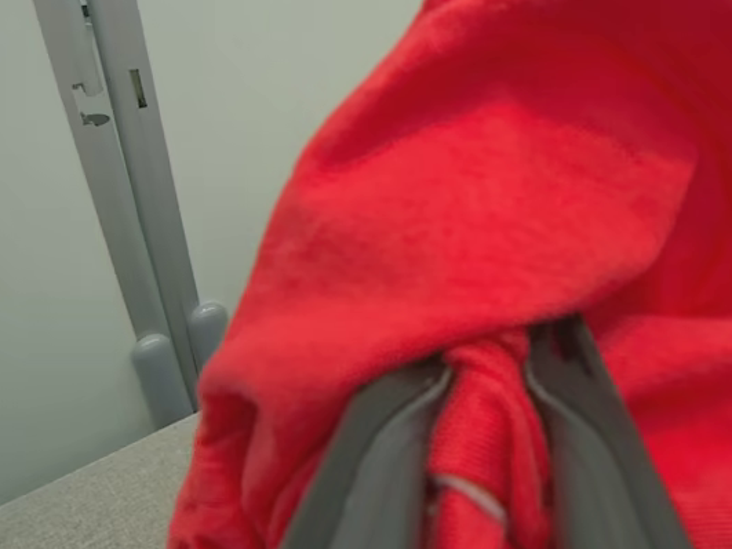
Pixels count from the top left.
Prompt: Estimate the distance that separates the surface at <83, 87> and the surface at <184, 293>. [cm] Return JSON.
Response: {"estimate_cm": 20.3}

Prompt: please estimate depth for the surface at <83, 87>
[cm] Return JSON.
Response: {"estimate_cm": 52.9}

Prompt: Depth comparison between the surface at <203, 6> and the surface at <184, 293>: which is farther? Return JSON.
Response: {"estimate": "surface at <184, 293>"}

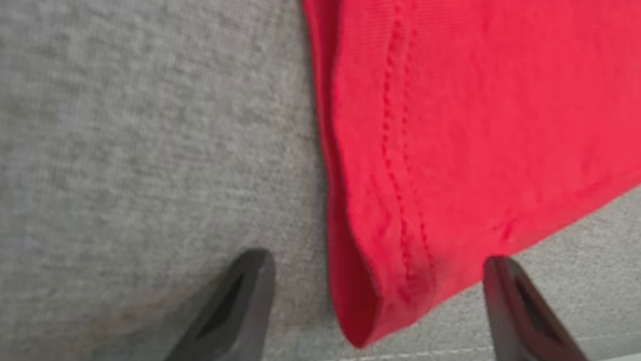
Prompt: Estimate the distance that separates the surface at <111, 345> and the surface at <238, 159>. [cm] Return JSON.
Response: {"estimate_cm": 3.2}

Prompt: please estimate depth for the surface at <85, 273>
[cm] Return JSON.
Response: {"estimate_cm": 7.1}

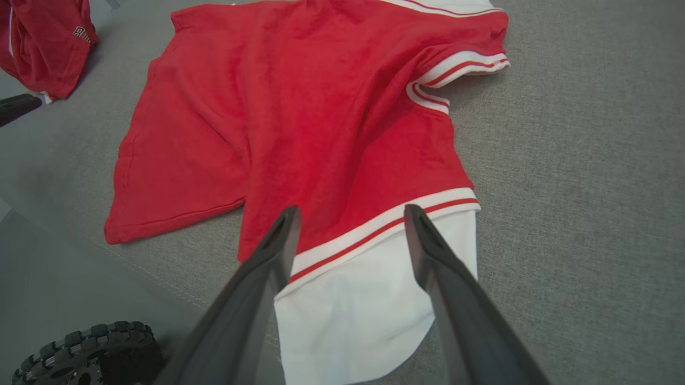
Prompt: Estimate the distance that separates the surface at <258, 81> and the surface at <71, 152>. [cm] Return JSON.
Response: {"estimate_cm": 25.0}

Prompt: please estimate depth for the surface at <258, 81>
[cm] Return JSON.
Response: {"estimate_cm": 23.8}

